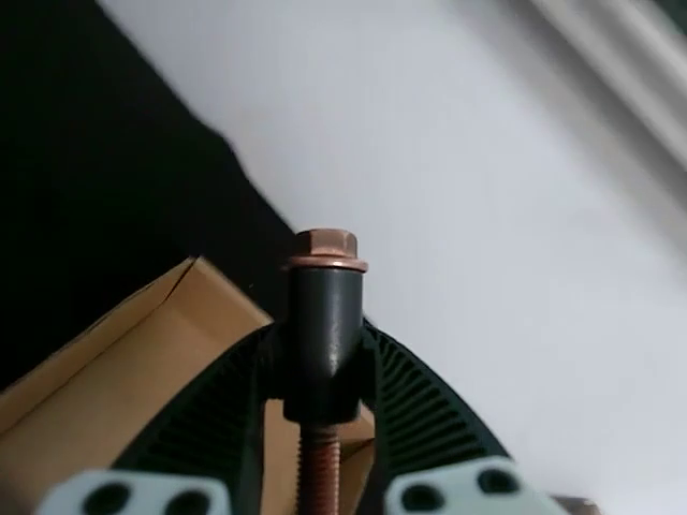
What's the range from the camera to the copper bolt at (324,245)?
a) 28 centimetres b) 8 centimetres c) 18 centimetres d) 12 centimetres
=> d) 12 centimetres
How far is the copper bolt at (324,245) to the black sleeve at (322,322)?
a) 4 centimetres b) 3 centimetres c) 2 centimetres
=> c) 2 centimetres
If I'm looking through this camera, how far away is pixel (291,48)?
a) 47 centimetres b) 33 centimetres
=> b) 33 centimetres
distance from camera to the black sleeve at (322,322)?
a) 30 centimetres b) 11 centimetres c) 19 centimetres d) 7 centimetres
=> b) 11 centimetres
Report the depth value at pixel (148,291).
a) 25 centimetres b) 51 centimetres c) 36 centimetres
=> a) 25 centimetres
